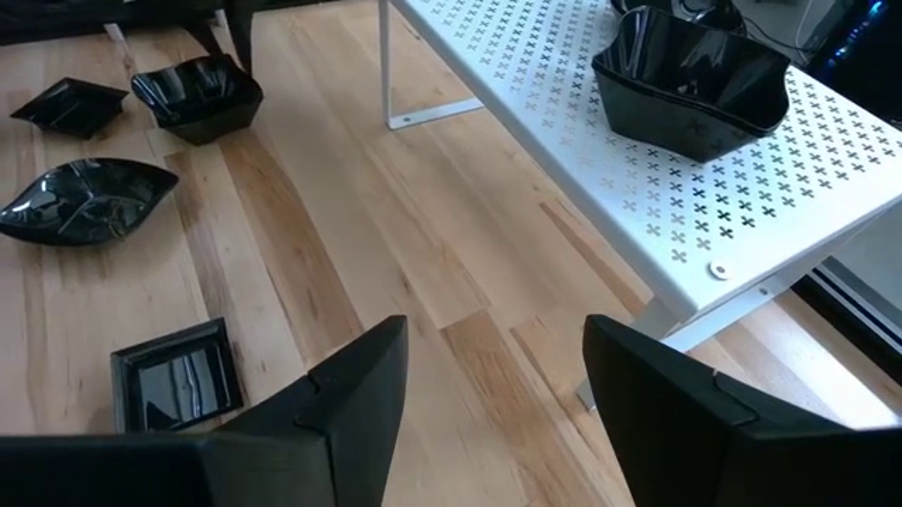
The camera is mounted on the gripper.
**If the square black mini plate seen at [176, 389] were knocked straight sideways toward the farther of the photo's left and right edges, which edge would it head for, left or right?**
right

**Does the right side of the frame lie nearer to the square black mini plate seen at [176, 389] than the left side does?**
no

